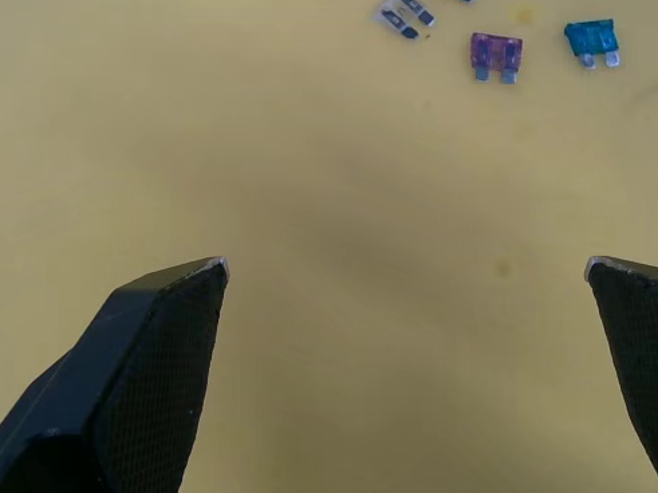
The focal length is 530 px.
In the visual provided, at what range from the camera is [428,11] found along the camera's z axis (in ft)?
0.658

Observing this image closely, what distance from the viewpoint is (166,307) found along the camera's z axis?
0.075 meters

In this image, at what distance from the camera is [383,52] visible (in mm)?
198

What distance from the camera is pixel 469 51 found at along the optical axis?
0.193 metres

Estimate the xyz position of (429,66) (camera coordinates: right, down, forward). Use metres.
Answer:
(0.037, -0.067, 0.193)

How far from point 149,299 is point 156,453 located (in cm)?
2.0

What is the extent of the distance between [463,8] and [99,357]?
0.618 ft

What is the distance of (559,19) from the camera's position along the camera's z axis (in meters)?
0.196

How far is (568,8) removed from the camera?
0.197 metres

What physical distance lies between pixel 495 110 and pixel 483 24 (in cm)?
3.8

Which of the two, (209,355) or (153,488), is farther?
(209,355)

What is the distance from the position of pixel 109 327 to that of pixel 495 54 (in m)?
0.170

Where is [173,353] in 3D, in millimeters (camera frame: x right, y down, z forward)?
(-22, 15, 77)

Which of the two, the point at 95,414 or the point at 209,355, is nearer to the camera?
the point at 95,414

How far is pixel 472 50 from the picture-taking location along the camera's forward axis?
0.628 feet

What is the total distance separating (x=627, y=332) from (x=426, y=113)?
0.120 meters

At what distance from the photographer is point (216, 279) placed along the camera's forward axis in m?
0.100

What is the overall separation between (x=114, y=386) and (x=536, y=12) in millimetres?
201

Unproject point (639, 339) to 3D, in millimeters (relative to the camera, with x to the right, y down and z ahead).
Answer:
(49, 15, 81)

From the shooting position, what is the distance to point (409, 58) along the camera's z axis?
0.196m

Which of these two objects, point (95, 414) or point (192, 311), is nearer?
point (95, 414)
